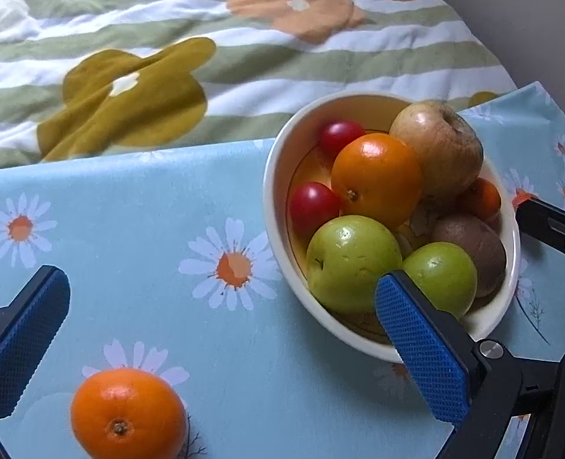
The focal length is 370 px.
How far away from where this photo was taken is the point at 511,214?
246mm

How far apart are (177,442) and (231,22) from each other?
0.641m

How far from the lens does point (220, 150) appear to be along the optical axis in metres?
0.258

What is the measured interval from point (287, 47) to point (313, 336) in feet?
1.663

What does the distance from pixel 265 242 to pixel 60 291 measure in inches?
5.79

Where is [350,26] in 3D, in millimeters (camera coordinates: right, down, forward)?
(150, -397, 646)

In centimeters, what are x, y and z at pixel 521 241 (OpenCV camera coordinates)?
(22.0, 2.1, 28.3)

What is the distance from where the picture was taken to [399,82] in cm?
60.5

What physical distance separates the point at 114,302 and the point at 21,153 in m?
0.366

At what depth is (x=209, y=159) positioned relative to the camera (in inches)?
9.86

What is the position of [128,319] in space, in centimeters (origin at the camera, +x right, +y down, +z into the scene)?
(-8.6, 5.5, 19.5)

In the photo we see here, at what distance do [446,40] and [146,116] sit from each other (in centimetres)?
64.4

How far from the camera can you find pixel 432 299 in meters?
0.186

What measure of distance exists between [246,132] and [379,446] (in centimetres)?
41.5

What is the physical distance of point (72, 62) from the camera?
48.3cm

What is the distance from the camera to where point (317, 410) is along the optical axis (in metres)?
0.198

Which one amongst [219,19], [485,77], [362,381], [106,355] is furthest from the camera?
[485,77]

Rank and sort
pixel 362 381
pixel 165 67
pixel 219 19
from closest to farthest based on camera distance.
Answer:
1. pixel 362 381
2. pixel 165 67
3. pixel 219 19

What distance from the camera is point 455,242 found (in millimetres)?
222

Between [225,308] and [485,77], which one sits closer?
[225,308]

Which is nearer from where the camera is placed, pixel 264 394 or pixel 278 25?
pixel 264 394

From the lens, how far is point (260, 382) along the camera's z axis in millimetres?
198

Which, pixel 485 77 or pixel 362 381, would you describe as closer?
pixel 362 381
